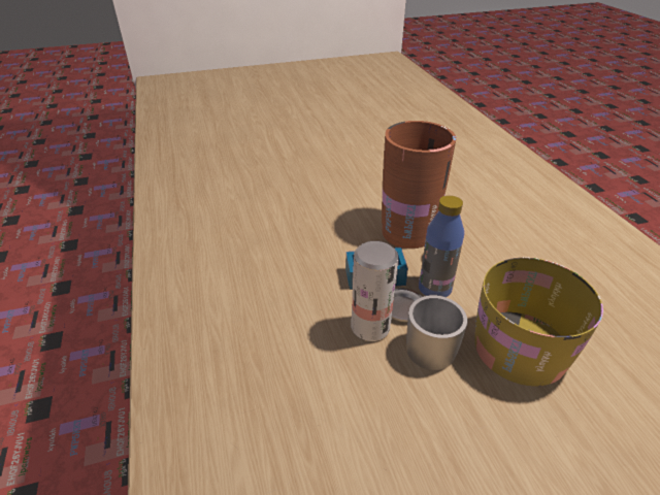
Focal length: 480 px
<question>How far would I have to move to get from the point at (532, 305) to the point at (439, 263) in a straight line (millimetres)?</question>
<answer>139 millimeters</answer>
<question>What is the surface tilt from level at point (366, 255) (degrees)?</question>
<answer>1°</answer>
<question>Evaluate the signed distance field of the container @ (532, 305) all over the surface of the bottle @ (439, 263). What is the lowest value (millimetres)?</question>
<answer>56 millimeters</answer>
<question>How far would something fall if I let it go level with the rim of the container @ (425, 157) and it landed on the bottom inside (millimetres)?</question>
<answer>177 millimeters</answer>
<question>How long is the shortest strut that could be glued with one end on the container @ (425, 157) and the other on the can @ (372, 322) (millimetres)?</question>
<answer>153 millimeters</answer>
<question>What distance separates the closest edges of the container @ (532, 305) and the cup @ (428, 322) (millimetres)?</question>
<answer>18 millimeters</answer>
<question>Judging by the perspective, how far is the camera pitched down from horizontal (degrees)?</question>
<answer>39°</answer>
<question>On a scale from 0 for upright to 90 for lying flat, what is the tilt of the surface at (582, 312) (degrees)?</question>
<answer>4°</answer>
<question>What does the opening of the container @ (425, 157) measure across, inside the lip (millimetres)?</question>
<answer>95 millimeters</answer>
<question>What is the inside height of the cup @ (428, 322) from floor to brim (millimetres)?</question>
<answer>62 millimeters</answer>
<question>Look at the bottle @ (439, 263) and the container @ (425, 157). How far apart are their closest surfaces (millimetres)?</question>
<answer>62 millimeters</answer>
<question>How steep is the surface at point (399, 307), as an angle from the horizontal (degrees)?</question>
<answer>0°</answer>
